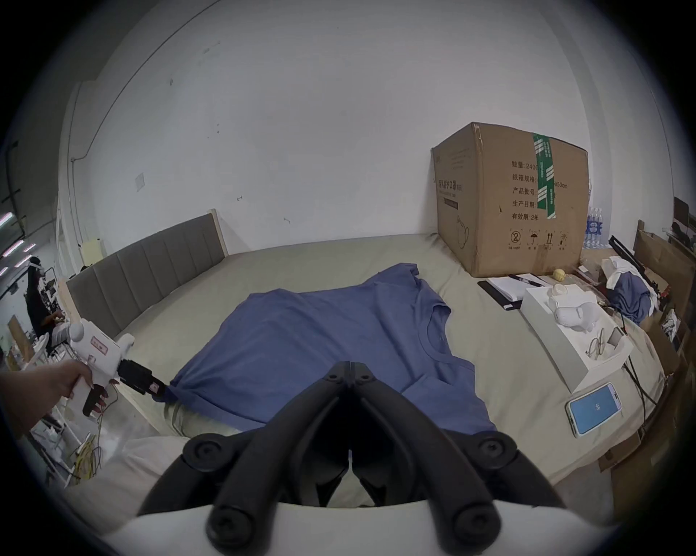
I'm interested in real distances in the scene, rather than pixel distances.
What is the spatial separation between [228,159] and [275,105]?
1.603ft

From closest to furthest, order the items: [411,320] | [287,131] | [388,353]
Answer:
[388,353], [411,320], [287,131]

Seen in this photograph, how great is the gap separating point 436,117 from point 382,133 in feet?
1.084

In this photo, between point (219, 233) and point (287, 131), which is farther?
point (219, 233)

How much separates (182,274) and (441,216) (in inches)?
60.79

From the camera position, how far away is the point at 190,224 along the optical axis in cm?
106.7

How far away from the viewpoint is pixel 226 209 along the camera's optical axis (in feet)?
4.248

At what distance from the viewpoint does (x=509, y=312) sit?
0.418 meters

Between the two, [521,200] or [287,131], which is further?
[287,131]

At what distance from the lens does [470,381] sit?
0.923 ft

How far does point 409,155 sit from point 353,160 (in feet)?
1.034

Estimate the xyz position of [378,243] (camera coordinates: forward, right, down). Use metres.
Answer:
(1.059, 0.163, -0.181)

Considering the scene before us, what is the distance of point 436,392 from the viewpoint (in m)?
0.275

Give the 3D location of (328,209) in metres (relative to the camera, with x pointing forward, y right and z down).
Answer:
(1.195, -0.113, -0.418)

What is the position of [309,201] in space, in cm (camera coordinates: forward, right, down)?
(119.2, -23.2, -46.9)

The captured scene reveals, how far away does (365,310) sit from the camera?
0.530m

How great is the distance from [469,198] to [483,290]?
0.302 meters

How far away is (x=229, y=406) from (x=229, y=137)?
1.545 metres

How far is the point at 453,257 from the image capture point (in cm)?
77.3

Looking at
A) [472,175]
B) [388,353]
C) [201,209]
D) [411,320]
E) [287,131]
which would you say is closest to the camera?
[388,353]

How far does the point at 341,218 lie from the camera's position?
1.208 m

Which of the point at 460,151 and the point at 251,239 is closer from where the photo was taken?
the point at 460,151

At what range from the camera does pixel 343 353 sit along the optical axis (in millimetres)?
401
